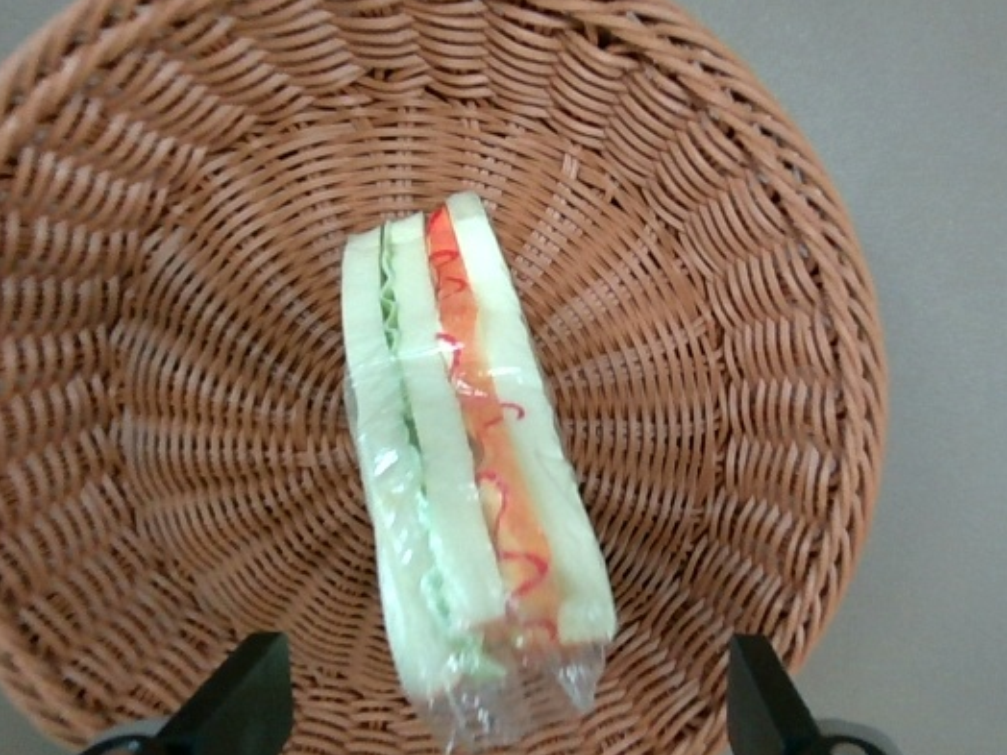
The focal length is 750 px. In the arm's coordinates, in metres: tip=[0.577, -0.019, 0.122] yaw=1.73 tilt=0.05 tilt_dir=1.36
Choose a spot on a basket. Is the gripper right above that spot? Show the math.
Basket: pixel (166, 168)
Spot straight below the gripper: (514, 646)
Offset right in the image ~ -0.109 m
Offset up in the image ~ 0.114 m
Image right, in the arm's axes = (cos(yaw), sin(yaw)) = (cos(1.73), sin(1.73)) = (-0.159, 0.987)
Image up, in the arm's axes = (-sin(yaw), cos(yaw)) = (-0.987, -0.159)
Move = offset right * image right + offset up * image up = -0.109 * (-0.159, 0.987) + 0.114 * (-0.987, -0.159) = (-0.095, -0.126) m
Target = tip + move = (0.577, -0.019) + (-0.095, -0.126) = (0.482, -0.145) m
Length of the move = sqrt((-0.095)**2 + (-0.126)**2) = 0.158 m
Lined up (within 0.02 m)? 0.158 >= 0.02, so no
